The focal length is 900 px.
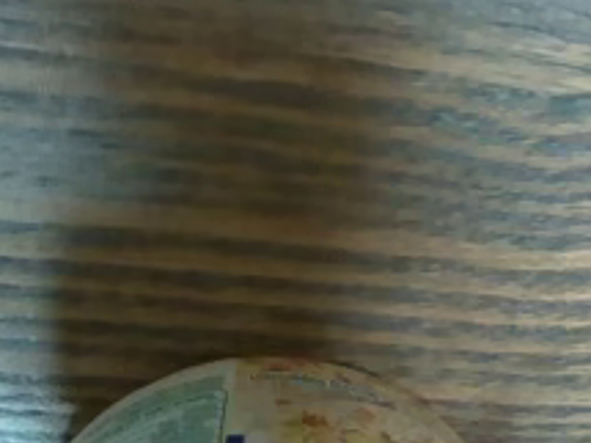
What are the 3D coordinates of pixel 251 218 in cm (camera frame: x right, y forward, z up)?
(-0.5, 11.3, 0.0)

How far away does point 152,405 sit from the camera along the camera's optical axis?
107 mm

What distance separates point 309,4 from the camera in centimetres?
10.6

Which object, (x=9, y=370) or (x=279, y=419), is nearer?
(x=279, y=419)

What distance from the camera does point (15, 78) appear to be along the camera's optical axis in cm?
10.7

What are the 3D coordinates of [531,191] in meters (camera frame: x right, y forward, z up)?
(0.030, 0.113, 0.004)

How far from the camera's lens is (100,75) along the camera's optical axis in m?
0.107

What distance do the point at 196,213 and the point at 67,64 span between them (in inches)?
0.91

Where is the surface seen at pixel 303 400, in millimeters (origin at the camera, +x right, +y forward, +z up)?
(1, 103, -21)

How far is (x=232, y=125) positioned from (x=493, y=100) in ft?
0.104

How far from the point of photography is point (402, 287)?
0.116 meters

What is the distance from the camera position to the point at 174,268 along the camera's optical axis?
11.4cm

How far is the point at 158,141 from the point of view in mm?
110

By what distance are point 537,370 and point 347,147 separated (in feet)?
0.133

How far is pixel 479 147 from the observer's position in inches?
4.40

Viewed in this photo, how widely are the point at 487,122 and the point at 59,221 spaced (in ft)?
0.178

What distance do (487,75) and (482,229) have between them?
0.063ft

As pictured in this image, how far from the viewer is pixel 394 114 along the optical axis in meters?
0.110
